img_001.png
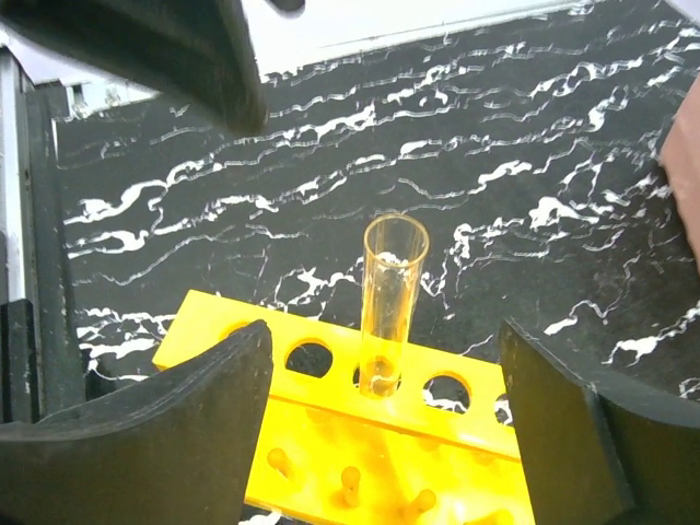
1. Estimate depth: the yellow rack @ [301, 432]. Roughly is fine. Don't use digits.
twenty-six centimetres
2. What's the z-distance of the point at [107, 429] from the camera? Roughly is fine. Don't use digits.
seven centimetres
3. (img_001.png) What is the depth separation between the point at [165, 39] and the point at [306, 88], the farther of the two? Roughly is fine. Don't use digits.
thirty-two centimetres
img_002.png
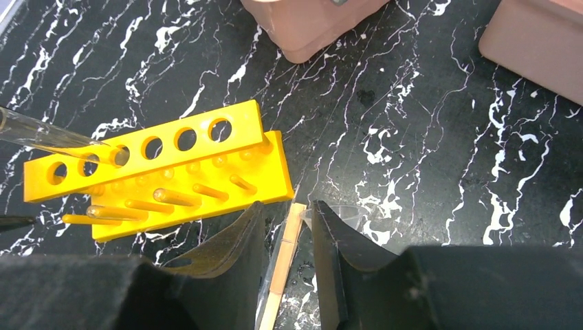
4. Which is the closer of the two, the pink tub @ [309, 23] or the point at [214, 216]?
the pink tub @ [309, 23]
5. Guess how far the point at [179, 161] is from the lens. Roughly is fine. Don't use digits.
twenty-five centimetres
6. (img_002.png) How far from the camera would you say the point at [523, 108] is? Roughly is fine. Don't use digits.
thirty centimetres
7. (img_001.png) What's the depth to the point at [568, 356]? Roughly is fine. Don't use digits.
ten centimetres
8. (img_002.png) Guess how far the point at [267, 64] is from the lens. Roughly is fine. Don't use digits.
thirty-six centimetres
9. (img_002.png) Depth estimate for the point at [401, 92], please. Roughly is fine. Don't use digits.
thirty-three centimetres
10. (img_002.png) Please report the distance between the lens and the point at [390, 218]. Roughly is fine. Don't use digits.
thirty centimetres
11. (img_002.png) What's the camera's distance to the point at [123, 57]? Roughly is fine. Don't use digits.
forty centimetres
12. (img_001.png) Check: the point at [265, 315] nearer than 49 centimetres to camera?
yes
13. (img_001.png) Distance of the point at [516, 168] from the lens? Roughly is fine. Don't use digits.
forty centimetres
